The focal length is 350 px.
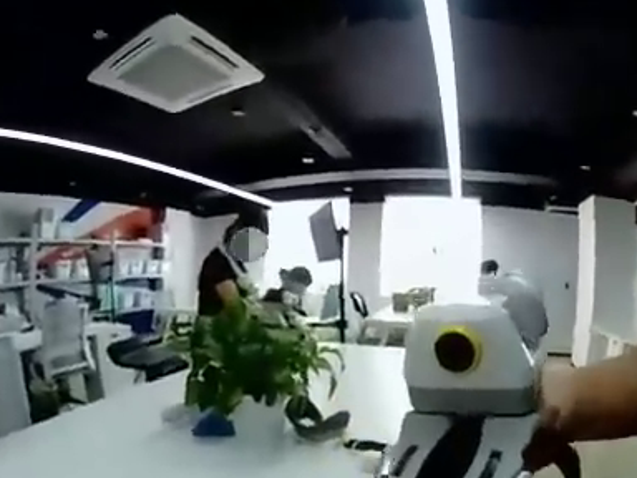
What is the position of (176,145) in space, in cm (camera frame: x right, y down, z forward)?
(-186.9, -131.4, 425.7)

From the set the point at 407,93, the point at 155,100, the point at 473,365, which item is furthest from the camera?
the point at 407,93

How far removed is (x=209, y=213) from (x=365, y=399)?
19.926 ft

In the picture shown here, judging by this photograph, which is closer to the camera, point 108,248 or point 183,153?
point 183,153

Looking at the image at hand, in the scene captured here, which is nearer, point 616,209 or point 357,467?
point 357,467

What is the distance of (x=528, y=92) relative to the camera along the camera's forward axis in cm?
236.6

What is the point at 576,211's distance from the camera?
4107mm

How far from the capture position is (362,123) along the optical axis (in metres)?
3.678

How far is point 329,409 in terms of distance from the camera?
95.0 cm

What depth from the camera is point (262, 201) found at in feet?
20.725

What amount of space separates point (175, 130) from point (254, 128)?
0.961 metres

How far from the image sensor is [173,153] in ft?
14.722

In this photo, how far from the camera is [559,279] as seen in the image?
4.051m

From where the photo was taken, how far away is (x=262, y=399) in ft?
2.363

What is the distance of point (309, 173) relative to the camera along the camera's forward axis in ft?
16.942

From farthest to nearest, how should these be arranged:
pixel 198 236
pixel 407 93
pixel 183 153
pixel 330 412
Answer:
pixel 198 236, pixel 183 153, pixel 407 93, pixel 330 412

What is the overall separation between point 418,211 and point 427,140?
1436 mm

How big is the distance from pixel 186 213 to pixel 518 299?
6821 mm

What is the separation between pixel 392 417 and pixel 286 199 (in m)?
5.516

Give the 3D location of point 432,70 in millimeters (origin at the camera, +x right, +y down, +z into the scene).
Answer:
(829, -1435, 2540)

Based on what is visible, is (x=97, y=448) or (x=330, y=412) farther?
(x=330, y=412)

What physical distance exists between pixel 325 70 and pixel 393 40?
2.180 feet

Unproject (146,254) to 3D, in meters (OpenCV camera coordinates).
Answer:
(-2.964, 0.098, 5.550)
